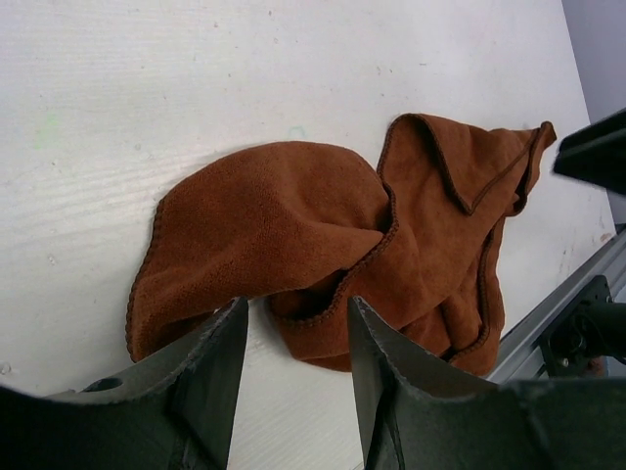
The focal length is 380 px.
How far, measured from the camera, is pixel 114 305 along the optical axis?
181mm

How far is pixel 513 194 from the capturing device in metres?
0.386

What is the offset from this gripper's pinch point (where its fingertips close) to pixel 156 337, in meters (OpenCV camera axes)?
(-0.066, 0.021, 0.024)

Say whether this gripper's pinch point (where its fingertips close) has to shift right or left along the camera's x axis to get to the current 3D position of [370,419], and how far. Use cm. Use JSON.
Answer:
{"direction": "right", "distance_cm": 2.0}

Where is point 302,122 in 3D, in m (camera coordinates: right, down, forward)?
(-0.011, -0.078, 0.260)

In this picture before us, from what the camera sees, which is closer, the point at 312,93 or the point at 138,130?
the point at 138,130

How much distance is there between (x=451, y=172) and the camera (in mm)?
325

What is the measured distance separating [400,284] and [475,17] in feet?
1.146

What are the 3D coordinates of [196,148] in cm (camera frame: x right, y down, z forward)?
(-6.9, -5.0, 21.4)

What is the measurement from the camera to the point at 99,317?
17.7cm

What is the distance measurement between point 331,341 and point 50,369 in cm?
13.2

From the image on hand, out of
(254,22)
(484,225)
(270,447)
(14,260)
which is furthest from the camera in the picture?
(484,225)

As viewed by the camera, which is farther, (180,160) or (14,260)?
(180,160)

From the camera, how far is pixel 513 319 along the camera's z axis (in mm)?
392

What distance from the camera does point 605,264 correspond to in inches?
21.56

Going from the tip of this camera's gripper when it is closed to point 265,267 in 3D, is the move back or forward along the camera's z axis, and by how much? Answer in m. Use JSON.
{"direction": "forward", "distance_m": 0.030}

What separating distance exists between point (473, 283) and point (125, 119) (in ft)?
0.936

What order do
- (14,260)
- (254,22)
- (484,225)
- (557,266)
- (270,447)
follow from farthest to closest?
(557,266) → (484,225) → (254,22) → (270,447) → (14,260)

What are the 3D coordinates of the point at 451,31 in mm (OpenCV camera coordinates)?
(134, -209, 382)

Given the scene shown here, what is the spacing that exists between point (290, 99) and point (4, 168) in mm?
163

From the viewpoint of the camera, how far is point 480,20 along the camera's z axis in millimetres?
421

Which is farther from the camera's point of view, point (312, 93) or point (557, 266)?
point (557, 266)

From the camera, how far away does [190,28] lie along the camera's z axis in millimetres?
219

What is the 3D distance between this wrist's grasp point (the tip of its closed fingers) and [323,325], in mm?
63

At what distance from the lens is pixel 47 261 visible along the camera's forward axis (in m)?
0.168

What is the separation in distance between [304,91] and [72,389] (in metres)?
0.218

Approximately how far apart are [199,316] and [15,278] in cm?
7.8
